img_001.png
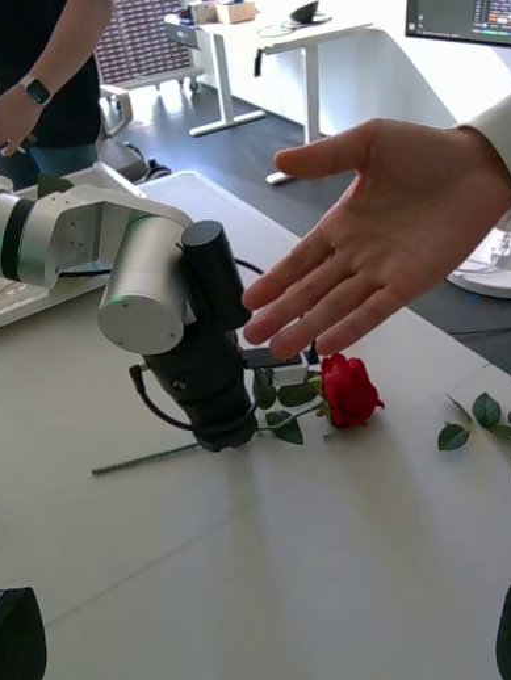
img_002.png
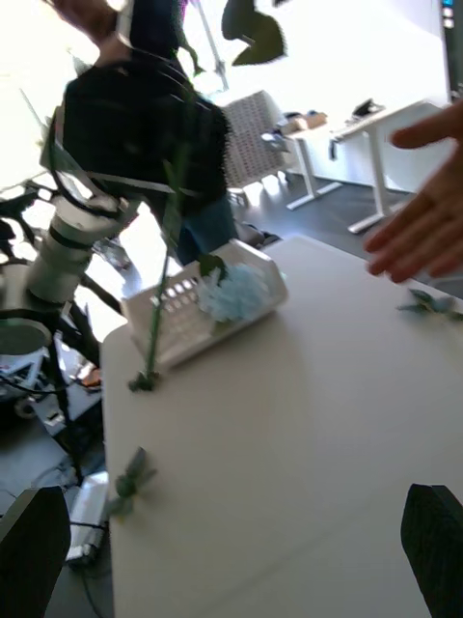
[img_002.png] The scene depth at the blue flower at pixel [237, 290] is 82.2 centimeters.
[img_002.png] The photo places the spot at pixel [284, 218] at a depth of 366.1 centimeters.
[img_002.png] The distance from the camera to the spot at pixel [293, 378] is 70.7 centimeters.
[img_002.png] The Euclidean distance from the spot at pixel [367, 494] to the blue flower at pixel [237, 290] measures 46.8 centimeters.
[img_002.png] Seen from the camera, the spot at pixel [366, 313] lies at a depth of 78.5 centimeters.
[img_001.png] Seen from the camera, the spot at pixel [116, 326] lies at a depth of 38.4 centimeters.
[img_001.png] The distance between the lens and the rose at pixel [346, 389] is 56.9 centimeters.
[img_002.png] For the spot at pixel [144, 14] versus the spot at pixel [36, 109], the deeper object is the spot at pixel [36, 109].
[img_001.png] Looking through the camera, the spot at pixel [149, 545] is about 51.5 centimeters away.
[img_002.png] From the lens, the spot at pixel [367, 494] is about 47.9 centimeters away.
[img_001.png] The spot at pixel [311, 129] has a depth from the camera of 285.7 centimeters.
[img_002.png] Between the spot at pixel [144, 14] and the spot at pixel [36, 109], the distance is 489.0 centimeters.
